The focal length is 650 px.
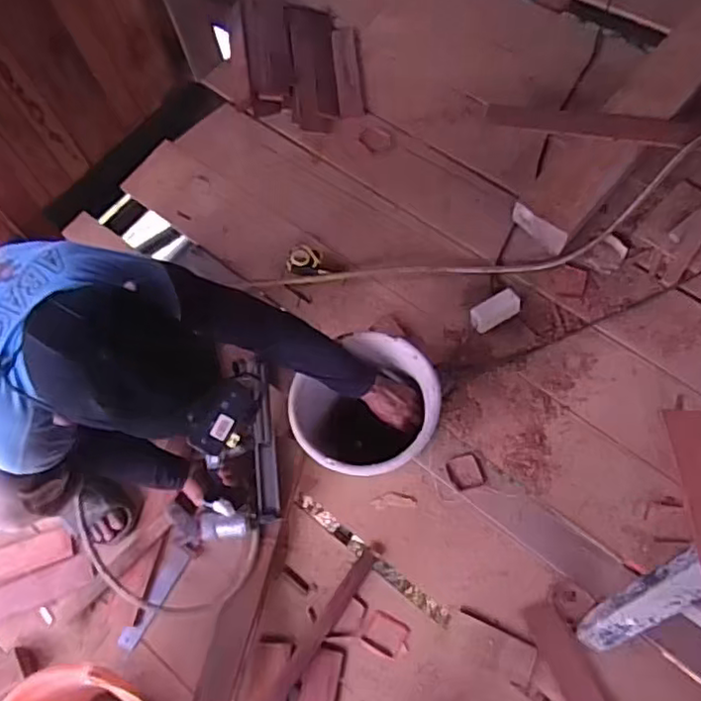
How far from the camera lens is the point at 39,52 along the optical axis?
1.390m

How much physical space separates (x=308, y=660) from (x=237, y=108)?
4.298ft

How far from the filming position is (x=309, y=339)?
1.227m

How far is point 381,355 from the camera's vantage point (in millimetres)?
1235

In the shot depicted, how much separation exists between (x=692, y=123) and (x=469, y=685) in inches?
48.94

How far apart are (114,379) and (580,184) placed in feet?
3.643

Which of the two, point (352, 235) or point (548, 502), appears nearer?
point (548, 502)

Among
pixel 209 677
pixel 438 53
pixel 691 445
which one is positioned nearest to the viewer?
pixel 691 445

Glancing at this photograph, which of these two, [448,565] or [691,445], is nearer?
[691,445]

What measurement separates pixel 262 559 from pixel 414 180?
934mm

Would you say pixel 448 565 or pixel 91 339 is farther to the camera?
pixel 448 565

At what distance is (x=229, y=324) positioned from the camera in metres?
1.171

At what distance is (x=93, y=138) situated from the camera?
63.40 inches

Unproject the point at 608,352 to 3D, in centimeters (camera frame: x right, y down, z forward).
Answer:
(54.1, 0.5, 136.2)

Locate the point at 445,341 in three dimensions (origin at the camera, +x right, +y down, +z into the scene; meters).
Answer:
(0.211, -0.021, 1.446)

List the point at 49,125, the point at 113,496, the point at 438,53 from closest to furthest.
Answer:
the point at 113,496 < the point at 49,125 < the point at 438,53

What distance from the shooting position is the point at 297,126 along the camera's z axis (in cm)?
163.6

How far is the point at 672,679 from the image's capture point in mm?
1113

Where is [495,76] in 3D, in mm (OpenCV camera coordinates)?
(361, -682, 1616)

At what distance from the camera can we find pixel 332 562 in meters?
1.296

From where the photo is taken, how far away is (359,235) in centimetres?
157.0

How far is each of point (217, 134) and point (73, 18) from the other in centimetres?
40.1

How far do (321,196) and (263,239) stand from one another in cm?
17.6
